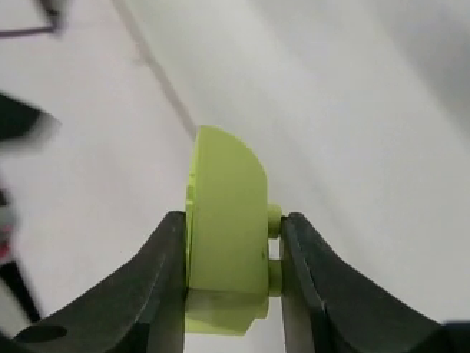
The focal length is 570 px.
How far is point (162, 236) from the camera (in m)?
0.124
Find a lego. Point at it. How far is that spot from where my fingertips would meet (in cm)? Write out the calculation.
Where the fingertips would meet: pixel (234, 225), depth ≈ 14.9 cm
Lego: pixel (224, 194), depth ≈ 14.3 cm
Forward = object depth - fingertip depth = 14.3 - 14.9 = -0.6 cm
Right of the fingertips ≈ -0.3 cm
Down from the fingertips ≈ -0.9 cm
Straight-line distance = sqrt(forward^2 + right^2 + down^2) = sqrt((-0.6)^2 + (-0.3)^2 + (-0.9)^2) = 1.1 cm
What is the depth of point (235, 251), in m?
0.133
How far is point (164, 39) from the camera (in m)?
0.460
